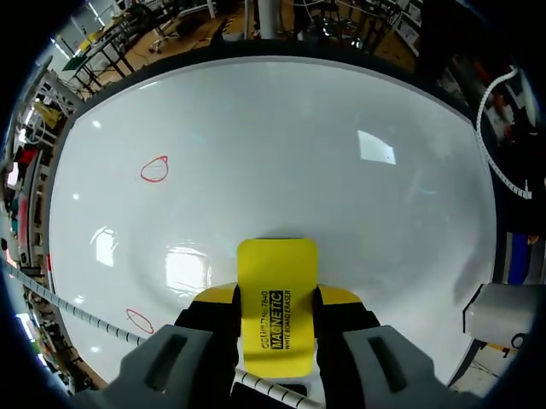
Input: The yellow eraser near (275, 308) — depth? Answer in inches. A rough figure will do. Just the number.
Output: 4
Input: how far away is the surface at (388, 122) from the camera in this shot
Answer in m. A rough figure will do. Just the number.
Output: 0.15
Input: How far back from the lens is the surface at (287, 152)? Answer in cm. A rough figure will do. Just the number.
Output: 14
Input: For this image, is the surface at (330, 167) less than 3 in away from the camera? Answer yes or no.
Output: No
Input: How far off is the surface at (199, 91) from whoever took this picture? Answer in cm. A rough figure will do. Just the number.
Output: 15
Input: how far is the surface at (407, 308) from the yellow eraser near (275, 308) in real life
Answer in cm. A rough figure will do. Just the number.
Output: 14
